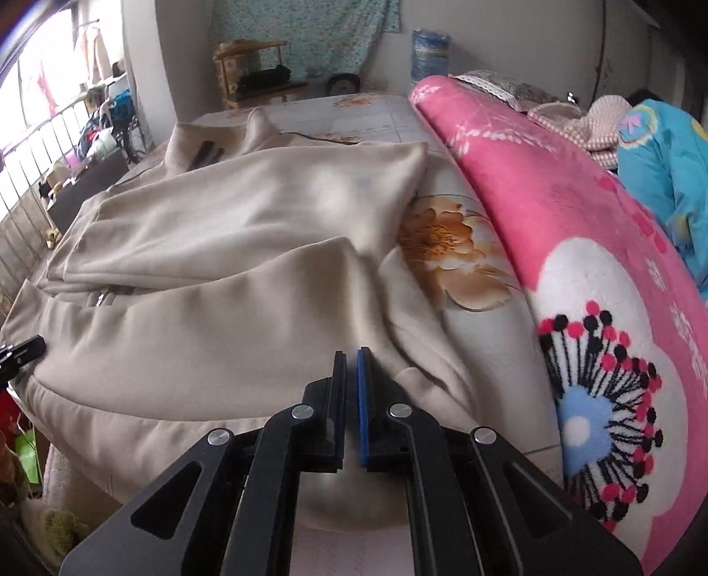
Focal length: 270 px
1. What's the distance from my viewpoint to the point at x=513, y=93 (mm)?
That's 407 mm.
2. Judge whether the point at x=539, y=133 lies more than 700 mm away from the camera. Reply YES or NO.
NO
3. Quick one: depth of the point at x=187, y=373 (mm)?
Maybe 120 mm.
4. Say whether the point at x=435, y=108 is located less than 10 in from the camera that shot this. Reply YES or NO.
NO
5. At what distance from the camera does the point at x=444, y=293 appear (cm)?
That's 14.6 cm.
